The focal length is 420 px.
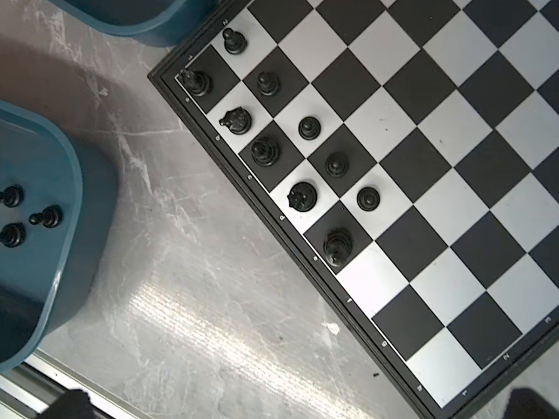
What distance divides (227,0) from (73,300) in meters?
0.232

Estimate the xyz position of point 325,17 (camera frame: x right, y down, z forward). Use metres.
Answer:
(0.033, -0.129, 0.289)

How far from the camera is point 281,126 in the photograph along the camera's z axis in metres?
0.298

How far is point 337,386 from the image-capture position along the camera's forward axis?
322 millimetres

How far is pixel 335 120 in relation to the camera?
11.48 inches

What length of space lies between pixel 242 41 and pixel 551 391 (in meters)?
0.317

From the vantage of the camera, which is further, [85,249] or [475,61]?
[85,249]

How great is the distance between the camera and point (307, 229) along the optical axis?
299 millimetres

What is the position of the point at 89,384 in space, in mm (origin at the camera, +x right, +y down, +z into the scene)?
(-149, 127, 354)

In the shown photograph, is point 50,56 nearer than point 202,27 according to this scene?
No

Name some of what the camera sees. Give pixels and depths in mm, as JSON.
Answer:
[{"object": "board", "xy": [490, 144], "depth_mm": 277}]

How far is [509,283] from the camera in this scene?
28.0 cm

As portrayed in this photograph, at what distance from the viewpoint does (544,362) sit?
0.980ft

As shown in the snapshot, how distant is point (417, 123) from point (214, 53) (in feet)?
0.501

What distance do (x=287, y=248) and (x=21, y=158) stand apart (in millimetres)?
230

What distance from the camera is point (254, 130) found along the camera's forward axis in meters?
0.301

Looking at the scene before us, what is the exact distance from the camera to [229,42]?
0.287 m
